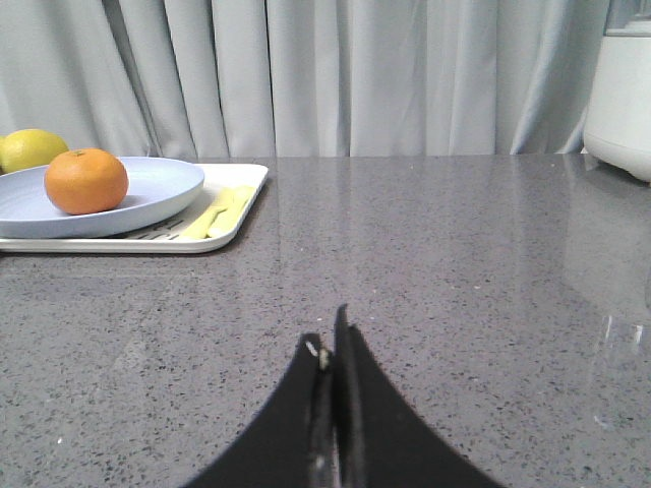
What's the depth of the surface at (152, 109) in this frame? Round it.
74 cm
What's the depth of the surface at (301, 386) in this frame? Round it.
9 cm
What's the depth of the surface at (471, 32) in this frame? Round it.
66 cm
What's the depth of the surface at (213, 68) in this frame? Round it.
73 cm
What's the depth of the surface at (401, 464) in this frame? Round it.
7 cm
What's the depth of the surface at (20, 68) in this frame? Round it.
72 cm
